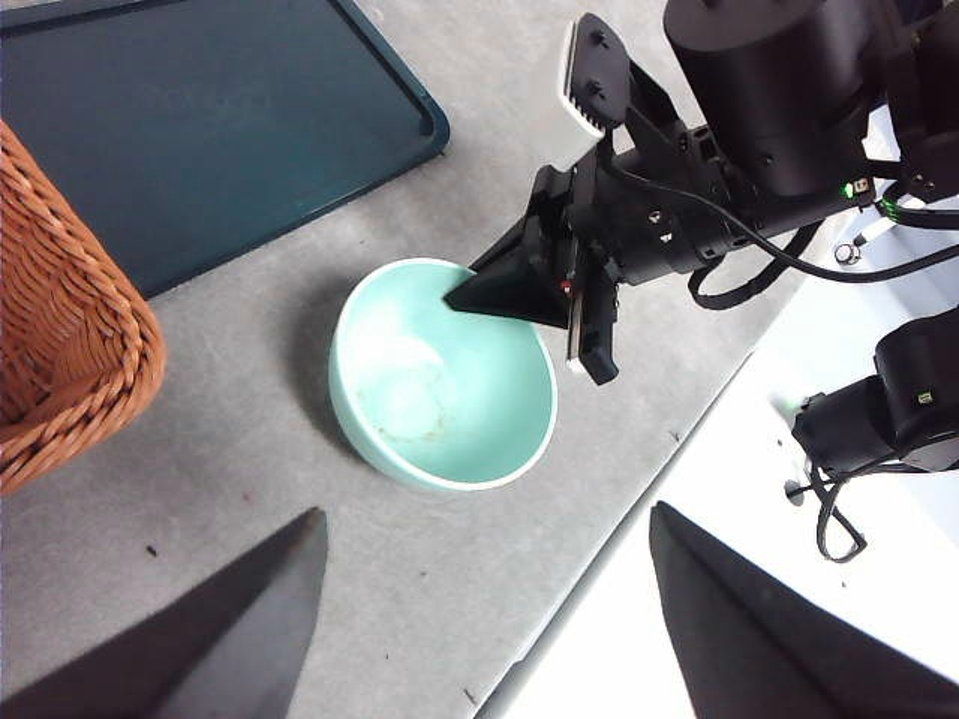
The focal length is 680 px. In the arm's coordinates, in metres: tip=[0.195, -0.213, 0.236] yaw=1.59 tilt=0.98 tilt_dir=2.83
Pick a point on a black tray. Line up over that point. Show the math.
Black tray: at (195, 122)
Going straight down, the gripper lands at: (275, 667)
Offset right in the picture ≈ -0.090 m
Offset up in the picture ≈ 0.268 m
Picture right, in the arm's axes = (cos(yaw), sin(yaw)) = (cos(1.59), sin(1.59)) = (-0.019, 1.000)
Picture up, in the arm's axes = (-sin(yaw), cos(yaw)) = (-1.000, -0.019)
Move = offset right × picture right + offset up × picture up = -0.090 × (-0.019, 1.000) + 0.268 × (-1.000, -0.019) = (-0.266, -0.095) m
Goal = tip + move = (0.195, -0.213) + (-0.266, -0.095) = (-0.071, -0.308) m
Distance to move = √((-0.266)² + (-0.095)²) = 0.282 m
Lined up before the move (within 0.02 m)? 0.282 ≥ 0.02, so no
